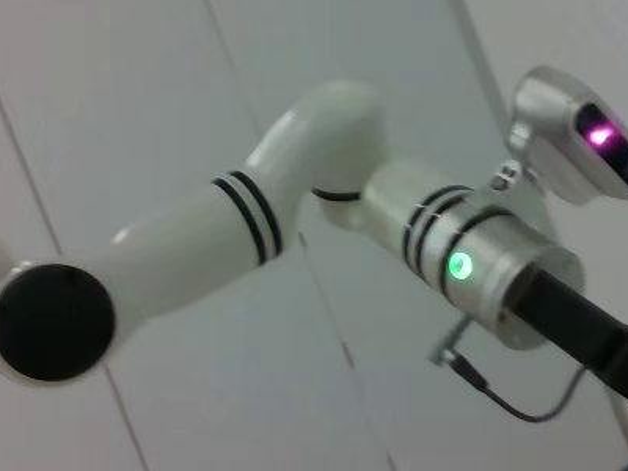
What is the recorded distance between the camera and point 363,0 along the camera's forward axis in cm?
138.7

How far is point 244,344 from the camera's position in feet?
4.588

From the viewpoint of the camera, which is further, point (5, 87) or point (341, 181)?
point (5, 87)

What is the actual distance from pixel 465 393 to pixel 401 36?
0.532 m

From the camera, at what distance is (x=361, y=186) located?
62.6 centimetres

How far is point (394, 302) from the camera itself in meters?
1.390

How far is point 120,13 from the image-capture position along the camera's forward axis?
139.8cm

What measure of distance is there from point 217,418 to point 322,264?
0.273 m

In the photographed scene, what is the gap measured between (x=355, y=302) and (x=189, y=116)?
1.190ft

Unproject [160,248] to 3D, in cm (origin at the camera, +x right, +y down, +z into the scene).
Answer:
(-9.0, 0.8, 57.1)

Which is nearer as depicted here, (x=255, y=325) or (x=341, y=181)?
(x=341, y=181)

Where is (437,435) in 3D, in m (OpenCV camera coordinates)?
(0.182, 0.296, 1.390)

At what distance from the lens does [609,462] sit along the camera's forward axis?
54.37 inches

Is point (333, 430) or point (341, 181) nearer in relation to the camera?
point (341, 181)

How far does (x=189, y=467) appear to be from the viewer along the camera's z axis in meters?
1.400

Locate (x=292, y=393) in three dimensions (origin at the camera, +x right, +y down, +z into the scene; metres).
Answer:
(-0.031, 0.232, 1.396)

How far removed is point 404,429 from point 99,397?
44.5 cm

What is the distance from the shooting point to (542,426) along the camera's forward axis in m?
1.384

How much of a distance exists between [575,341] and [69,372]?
0.934 feet

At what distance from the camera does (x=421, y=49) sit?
1.386 metres

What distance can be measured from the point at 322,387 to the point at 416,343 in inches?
6.02
